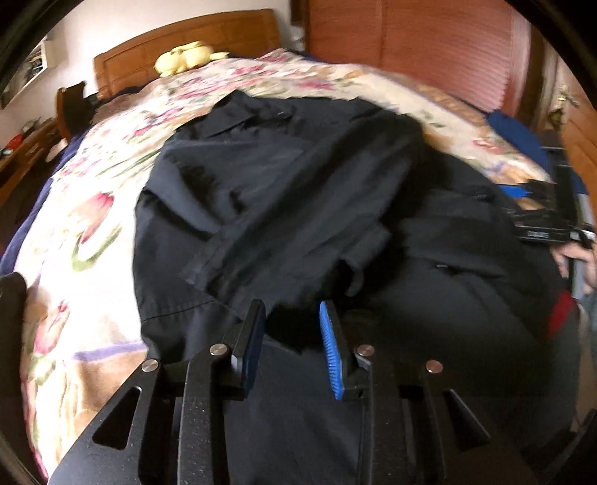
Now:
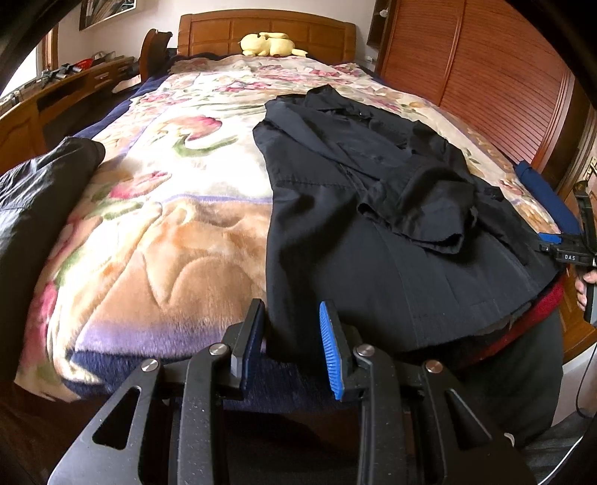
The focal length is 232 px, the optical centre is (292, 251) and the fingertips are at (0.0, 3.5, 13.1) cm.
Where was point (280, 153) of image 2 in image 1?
[147, 257]
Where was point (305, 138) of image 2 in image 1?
[183, 207]
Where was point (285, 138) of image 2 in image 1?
[158, 219]
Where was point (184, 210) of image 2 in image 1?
[77, 386]
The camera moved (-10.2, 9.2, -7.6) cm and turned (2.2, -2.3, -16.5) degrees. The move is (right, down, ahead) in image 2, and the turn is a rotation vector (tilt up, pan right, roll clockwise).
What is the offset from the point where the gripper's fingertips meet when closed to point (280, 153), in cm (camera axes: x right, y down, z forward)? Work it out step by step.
In image 1: (147, 257)
Lens distortion: too large to triangulate
Depth ≈ 25.3 cm
Right of the camera ≈ -1.4 cm
Down from the camera ≈ -11.5 cm
Offset = (right, down, depth) - fingertips = (-1.4, -11.5, 25.3) - (0.0, 3.5, 13.1) = (-1.4, -15.0, 12.2) cm
Would closing now pinch that exact spot? no
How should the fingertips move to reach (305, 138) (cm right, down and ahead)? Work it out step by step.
In image 1: (183, 207)
Lens distortion: too large to triangulate
Depth ≈ 28.6 cm
Right of the camera ≈ 1.8 cm
Down from the camera ≈ -15.3 cm
Offset = (right, down, depth) - fingertips = (1.8, -15.3, 28.6) - (0.0, 3.5, 13.1) = (1.8, -18.8, 15.5) cm
Would closing now pinch that exact spot? no
